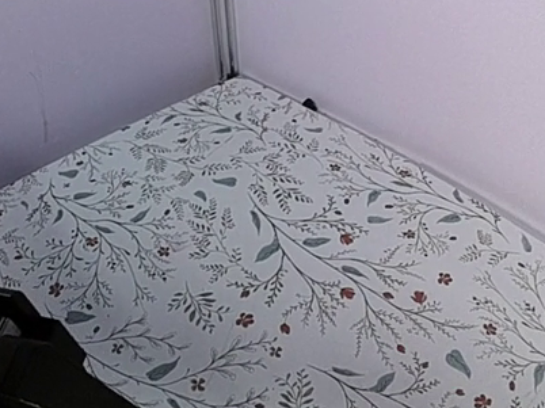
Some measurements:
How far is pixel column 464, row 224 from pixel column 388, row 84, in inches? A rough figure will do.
9
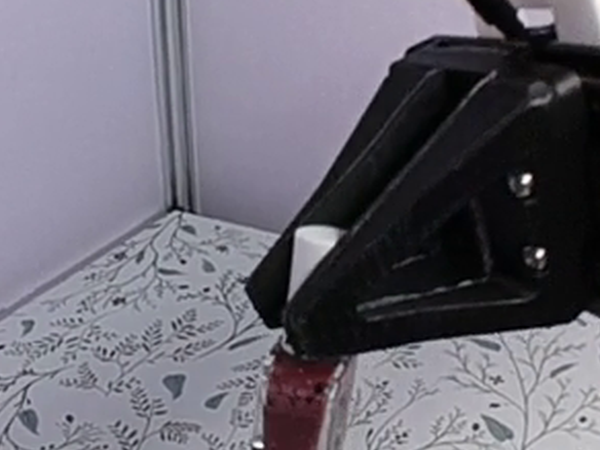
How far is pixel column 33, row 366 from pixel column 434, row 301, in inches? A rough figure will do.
19
